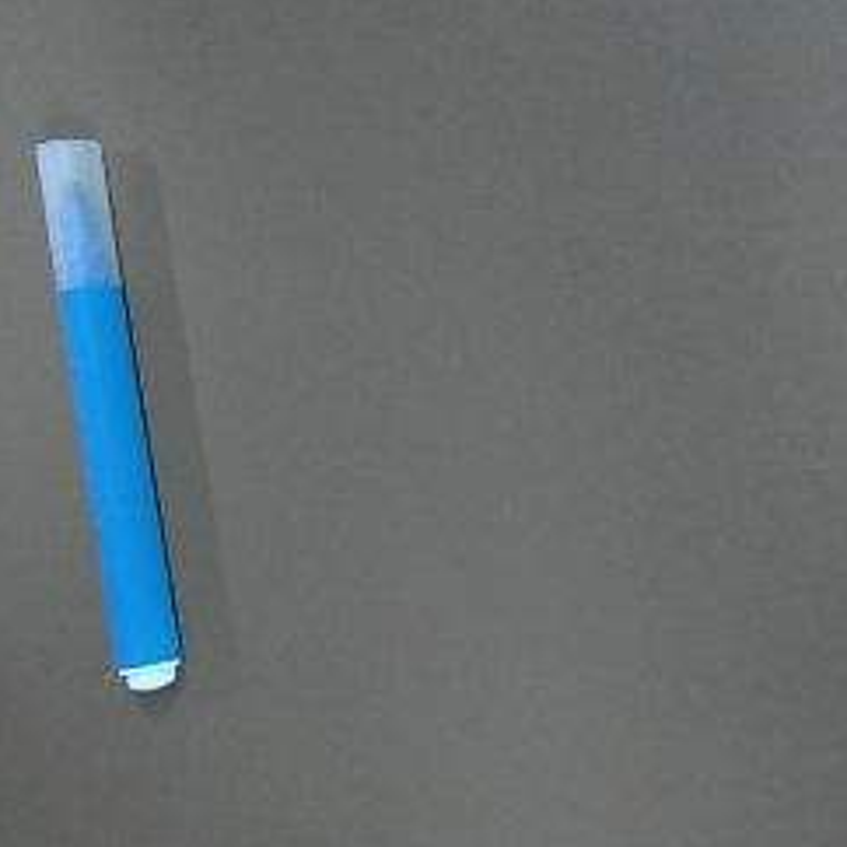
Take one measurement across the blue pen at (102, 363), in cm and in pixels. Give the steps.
Real size ≈ 13.3 cm
Edge pixels: (68, 142), (153, 688)
Apparent size = √((153 - 68)² + (688 - 142)²) = 553 px
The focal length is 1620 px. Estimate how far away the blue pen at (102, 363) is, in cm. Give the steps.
Distance = focal length · real size / apparent size = 1620 · 13.3 / 553 = 39.0 cm
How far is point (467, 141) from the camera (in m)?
0.380
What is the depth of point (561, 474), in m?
0.380
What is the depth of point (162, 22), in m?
0.391
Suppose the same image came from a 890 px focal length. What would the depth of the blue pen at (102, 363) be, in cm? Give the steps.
Distance = focal length · real size / apparent size = 890 · 13.3 / 553 = 21.4 cm
